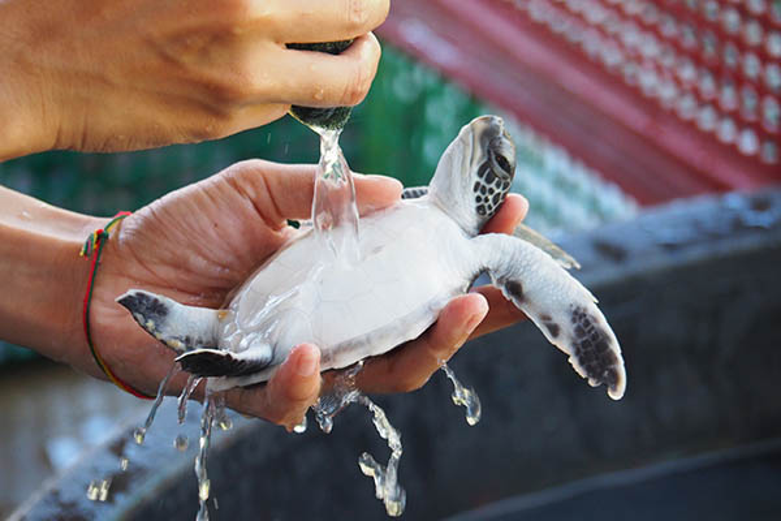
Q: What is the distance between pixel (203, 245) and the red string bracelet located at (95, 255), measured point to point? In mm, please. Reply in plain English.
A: Taking depth into account, pixel (203, 245) and the red string bracelet located at (95, 255) are 40 mm apart.
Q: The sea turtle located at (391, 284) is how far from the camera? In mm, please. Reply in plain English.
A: The distance from the camera to the sea turtle located at (391, 284) is 427 mm.
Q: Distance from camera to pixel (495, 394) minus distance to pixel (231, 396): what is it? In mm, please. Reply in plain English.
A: Pixel (495, 394) sits deeper in the scene than pixel (231, 396), by 203 mm.
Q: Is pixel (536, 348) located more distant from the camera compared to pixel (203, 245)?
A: Yes
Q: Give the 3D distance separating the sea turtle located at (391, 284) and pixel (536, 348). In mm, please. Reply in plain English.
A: From the sea turtle located at (391, 284) to pixel (536, 348) it is 207 mm.
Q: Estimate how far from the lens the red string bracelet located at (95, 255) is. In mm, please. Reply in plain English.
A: The red string bracelet located at (95, 255) has a depth from the camera of 464 mm.
